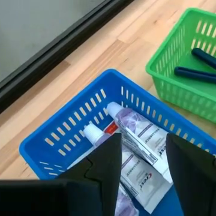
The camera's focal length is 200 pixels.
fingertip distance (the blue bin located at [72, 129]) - 105 millimetres
